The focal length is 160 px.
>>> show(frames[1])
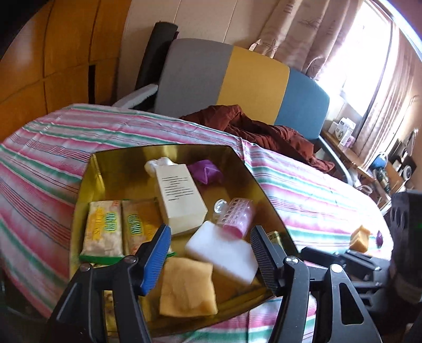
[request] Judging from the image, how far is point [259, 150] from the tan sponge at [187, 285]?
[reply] 425 mm
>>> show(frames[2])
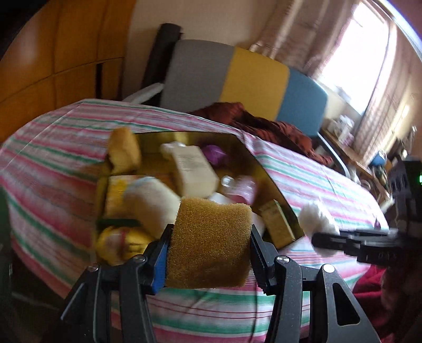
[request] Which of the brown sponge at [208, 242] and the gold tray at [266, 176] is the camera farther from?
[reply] the gold tray
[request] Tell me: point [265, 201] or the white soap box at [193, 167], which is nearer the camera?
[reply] the white soap box at [193, 167]
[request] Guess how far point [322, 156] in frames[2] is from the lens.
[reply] 717 mm
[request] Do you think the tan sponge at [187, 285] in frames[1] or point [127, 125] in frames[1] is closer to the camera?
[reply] the tan sponge at [187, 285] in frames[1]
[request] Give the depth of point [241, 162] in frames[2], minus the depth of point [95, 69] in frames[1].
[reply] -306 mm
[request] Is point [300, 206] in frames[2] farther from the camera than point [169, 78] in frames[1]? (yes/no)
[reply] no
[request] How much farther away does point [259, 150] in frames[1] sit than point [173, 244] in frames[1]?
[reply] 260 mm
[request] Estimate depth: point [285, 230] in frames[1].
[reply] 210 mm
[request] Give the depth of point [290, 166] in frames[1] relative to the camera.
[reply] 463 mm
